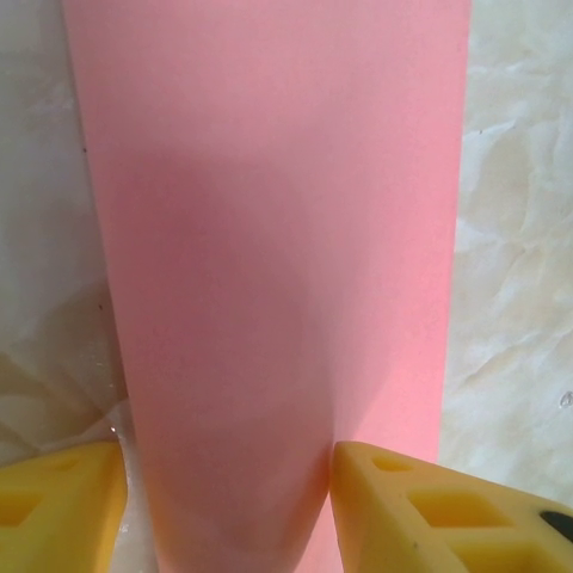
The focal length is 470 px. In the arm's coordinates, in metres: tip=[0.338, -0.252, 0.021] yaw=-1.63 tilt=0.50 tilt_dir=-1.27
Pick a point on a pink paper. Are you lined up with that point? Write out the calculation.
Pink paper: pixel (272, 140)
Spot straight below the gripper: (225, 462)
Offset right in the image ≈ 0.010 m
Offset up in the image ≈ 0.062 m
Image right, in the arm's axes = (cos(yaw), sin(yaw)) = (cos(-1.63), sin(-1.63)) = (-0.059, -0.998)
Image up, in the arm's axes = (-sin(yaw), cos(yaw)) = (0.998, -0.059)
Move = offset right × image right + offset up × image up = 0.010 × (-0.059, -0.998) + 0.062 × (0.998, -0.059) = (0.061, -0.014) m
New position = tip + move = (0.338, -0.252) + (0.061, -0.014) = (0.399, -0.266) m
Length of the move = √(0.061² + (-0.014)²) = 0.063 m
Lined up (within 0.02 m)? 0.063 ≥ 0.02, so no
